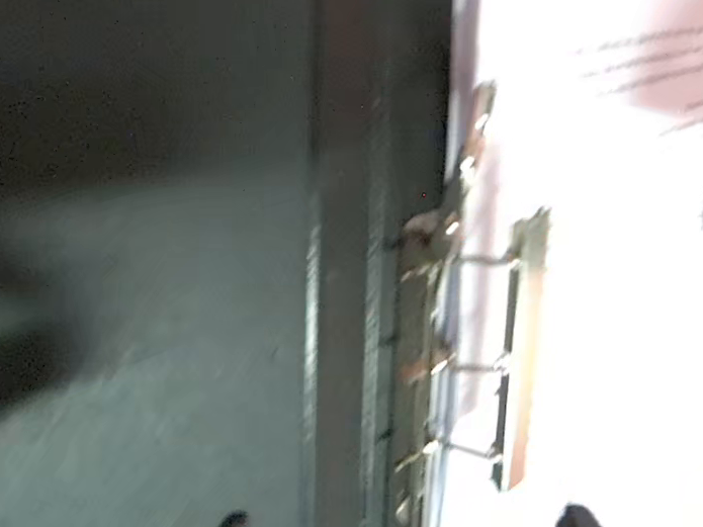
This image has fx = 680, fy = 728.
Depth comparison between the point at (387, 83) and the point at (274, 515): which is farther? The point at (274, 515).
Give the depth of the point at (676, 89) relative to the camera. Approximately 21.8 centimeters.
How far from the camera would you say the point at (158, 418) is? Approximately 13.0 centimeters.
Quick one: the point at (684, 78) nearer the lens than the point at (319, 199)? Return a boolean. False
How far does the point at (255, 133) lie from the point of view of this shot? Approximately 12.0 centimeters.
how far is it the point at (255, 133) to the point at (274, 515) Approximately 8.3 centimeters.
